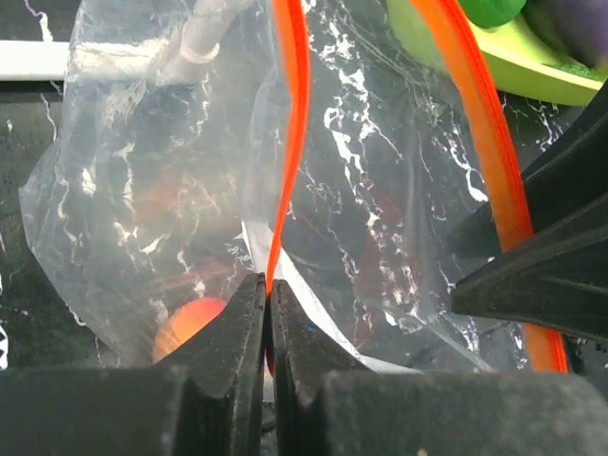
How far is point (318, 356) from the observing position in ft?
0.28

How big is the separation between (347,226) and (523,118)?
10.91 inches

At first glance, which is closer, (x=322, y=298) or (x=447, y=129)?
(x=322, y=298)

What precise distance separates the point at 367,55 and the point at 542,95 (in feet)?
0.70

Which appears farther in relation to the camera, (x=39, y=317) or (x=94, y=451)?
(x=39, y=317)

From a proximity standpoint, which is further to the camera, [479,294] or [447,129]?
[447,129]

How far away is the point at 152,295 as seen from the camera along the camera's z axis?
1.038 ft

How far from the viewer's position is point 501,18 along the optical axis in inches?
20.79

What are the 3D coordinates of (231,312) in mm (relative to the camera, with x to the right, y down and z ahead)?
(-17, 20, 109)

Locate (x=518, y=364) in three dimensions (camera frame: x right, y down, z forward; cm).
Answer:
(21.0, 13.4, 47.6)

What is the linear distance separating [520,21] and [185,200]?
1.543 feet

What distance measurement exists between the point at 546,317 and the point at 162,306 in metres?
0.23

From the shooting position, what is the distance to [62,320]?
0.31m

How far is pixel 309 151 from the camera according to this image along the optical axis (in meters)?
0.42

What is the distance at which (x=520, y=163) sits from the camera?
541 mm

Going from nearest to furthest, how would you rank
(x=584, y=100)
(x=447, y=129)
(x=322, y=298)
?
(x=322, y=298), (x=447, y=129), (x=584, y=100)

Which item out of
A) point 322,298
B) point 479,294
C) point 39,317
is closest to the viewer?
point 479,294

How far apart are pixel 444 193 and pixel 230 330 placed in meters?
0.41

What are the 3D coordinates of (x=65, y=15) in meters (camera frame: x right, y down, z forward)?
(-0.178, -0.158, 0.341)

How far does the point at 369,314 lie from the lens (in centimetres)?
41.9

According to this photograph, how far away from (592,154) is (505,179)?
0.123 feet

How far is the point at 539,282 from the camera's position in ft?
0.58

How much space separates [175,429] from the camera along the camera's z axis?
3.5 centimetres
